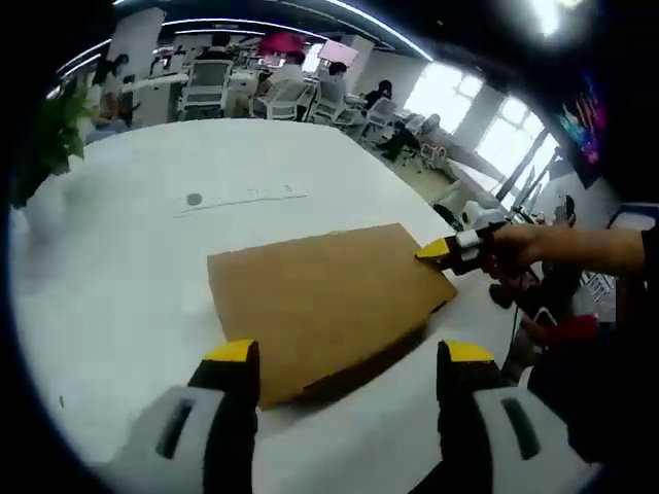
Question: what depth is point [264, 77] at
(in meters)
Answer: 2.149 m

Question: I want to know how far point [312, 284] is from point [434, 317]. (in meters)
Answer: 0.269 m

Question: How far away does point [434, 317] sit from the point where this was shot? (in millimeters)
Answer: 372 mm

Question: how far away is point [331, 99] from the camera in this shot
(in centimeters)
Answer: 241.9 cm

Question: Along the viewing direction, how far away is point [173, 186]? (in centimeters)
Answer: 35.3 cm

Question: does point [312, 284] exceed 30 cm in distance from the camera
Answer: nope

